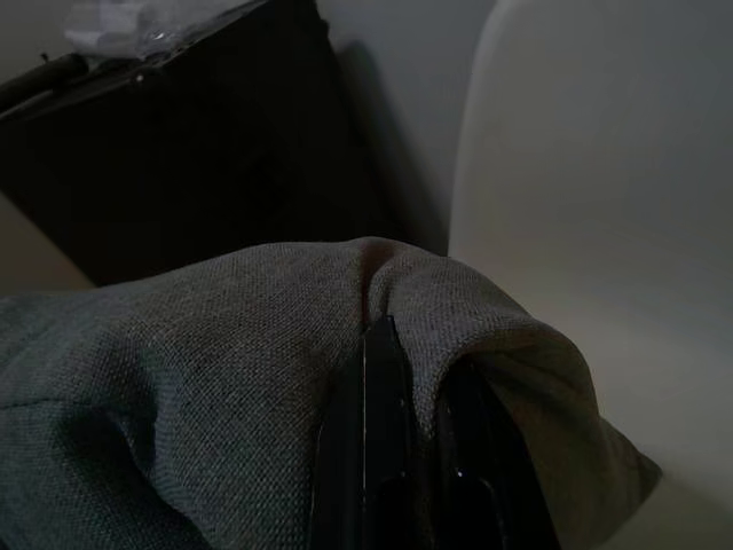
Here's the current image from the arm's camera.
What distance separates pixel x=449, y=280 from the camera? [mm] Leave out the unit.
115
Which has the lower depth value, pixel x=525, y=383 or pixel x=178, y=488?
pixel x=178, y=488
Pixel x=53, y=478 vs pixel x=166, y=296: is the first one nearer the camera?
yep
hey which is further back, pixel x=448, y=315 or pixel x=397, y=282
pixel x=397, y=282
